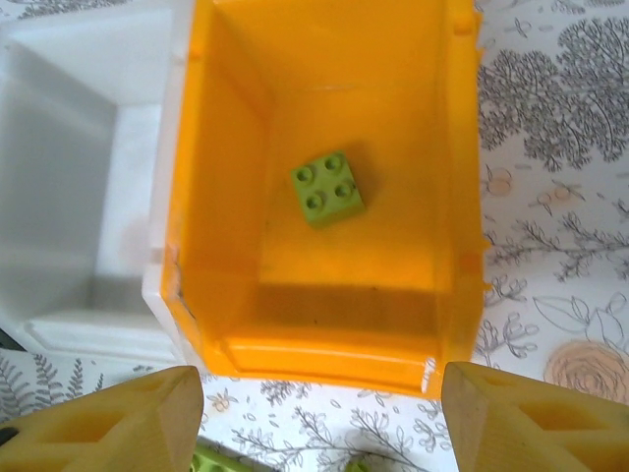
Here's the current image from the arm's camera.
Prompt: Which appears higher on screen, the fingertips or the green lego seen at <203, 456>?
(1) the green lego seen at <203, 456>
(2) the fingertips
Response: (2) the fingertips

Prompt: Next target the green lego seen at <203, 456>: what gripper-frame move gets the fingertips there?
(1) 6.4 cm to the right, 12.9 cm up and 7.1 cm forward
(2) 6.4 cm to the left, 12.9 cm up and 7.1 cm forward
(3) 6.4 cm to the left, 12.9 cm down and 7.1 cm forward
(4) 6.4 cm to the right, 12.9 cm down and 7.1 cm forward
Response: (3) 6.4 cm to the left, 12.9 cm down and 7.1 cm forward

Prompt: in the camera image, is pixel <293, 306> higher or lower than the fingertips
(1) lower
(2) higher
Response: (2) higher

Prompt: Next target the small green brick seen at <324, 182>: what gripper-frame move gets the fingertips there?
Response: 0.4 cm to the right, 1.1 cm up and 12.6 cm forward

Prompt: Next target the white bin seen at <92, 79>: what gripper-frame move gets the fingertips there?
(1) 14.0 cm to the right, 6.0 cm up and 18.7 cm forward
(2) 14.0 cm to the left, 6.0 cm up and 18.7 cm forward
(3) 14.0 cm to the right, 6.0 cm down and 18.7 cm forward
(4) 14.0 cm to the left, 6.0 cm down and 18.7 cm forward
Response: (2) 14.0 cm to the left, 6.0 cm up and 18.7 cm forward

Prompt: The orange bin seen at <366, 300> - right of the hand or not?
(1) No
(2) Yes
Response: (2) Yes

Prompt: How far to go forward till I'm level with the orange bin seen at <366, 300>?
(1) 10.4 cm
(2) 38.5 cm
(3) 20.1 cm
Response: (1) 10.4 cm

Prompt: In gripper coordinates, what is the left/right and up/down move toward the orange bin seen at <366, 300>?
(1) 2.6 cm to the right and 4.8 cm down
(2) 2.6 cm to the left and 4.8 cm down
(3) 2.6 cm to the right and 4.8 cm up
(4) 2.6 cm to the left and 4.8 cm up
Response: (1) 2.6 cm to the right and 4.8 cm down

